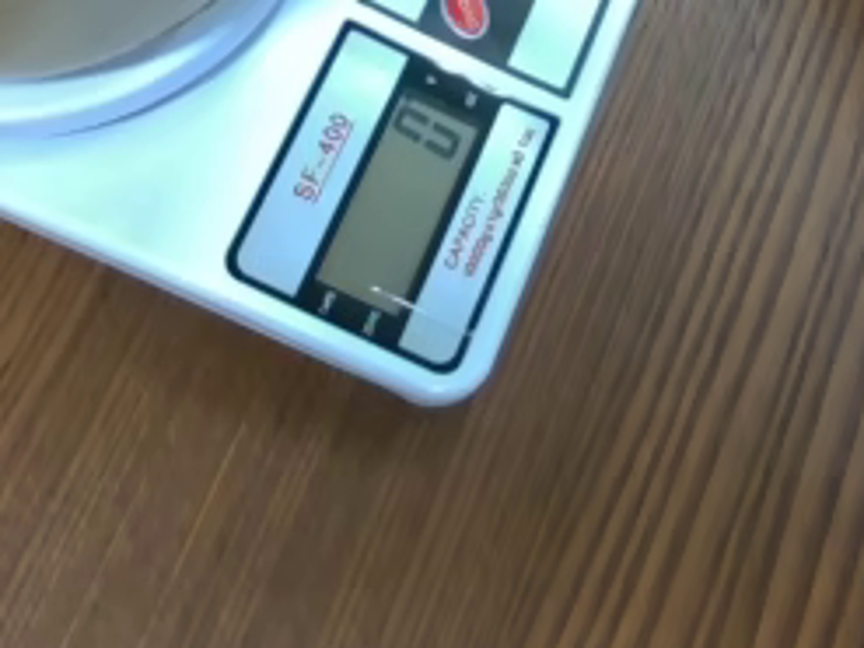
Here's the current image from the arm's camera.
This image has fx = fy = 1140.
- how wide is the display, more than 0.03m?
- no
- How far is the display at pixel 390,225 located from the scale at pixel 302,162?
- approx. 0.024m
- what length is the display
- approx. 0.050m
